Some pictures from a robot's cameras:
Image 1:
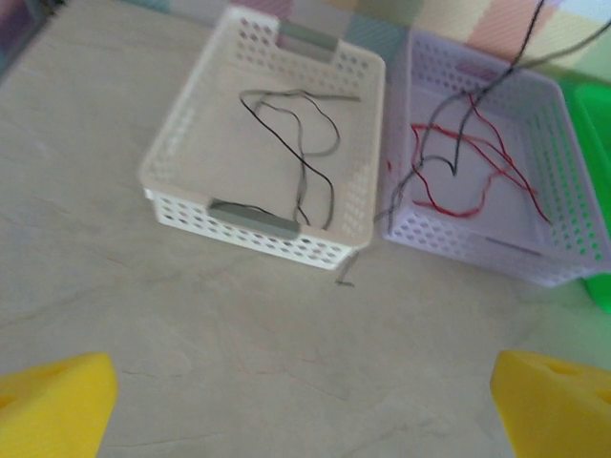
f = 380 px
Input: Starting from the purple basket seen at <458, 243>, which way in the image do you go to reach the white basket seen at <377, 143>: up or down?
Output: Up
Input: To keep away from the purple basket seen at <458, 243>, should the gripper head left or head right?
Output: Left
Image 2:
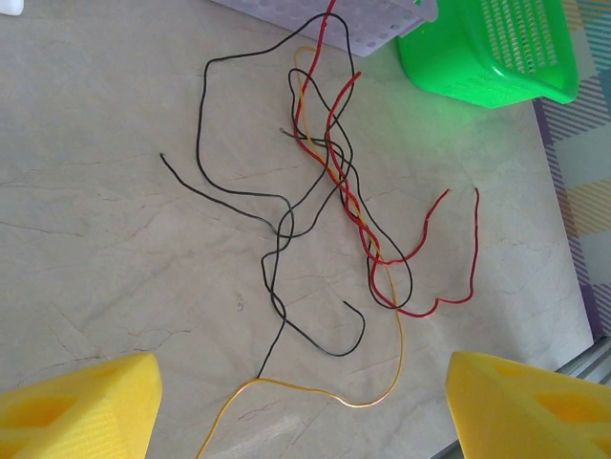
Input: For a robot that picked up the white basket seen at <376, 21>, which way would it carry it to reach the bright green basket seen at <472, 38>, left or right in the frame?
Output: Right
